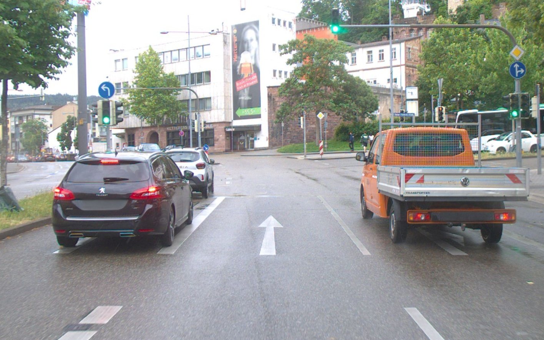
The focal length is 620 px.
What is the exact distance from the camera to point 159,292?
23.1 feet

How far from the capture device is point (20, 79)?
42.7ft

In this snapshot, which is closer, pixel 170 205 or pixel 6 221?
pixel 170 205

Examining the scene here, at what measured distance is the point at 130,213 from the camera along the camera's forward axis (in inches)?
355

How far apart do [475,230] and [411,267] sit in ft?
4.09

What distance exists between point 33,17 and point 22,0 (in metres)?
0.69

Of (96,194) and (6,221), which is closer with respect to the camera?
(96,194)

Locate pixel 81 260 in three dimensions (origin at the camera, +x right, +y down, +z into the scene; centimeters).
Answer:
(-269, 122, 895)

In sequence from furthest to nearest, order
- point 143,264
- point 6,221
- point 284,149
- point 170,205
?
point 284,149 > point 6,221 > point 170,205 > point 143,264

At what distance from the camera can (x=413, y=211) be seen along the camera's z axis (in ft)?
31.8

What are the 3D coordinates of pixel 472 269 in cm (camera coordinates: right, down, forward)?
(275, 130, 847)

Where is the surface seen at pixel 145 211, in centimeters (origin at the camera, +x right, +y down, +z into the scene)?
(-183, 57, 908)

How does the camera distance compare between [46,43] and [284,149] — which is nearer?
[46,43]

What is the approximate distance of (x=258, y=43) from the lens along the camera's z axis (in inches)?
3068

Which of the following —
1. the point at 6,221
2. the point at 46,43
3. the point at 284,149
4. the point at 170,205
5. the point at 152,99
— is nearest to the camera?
the point at 170,205

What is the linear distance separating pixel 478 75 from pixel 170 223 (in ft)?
109

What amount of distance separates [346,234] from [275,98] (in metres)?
65.9

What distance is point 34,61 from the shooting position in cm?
1289

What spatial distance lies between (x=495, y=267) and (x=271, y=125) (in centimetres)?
6849

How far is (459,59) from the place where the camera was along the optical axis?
1753 inches

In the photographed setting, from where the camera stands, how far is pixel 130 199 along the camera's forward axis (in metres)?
8.94

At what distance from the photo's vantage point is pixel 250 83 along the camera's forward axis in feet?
260

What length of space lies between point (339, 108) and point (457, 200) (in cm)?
5202
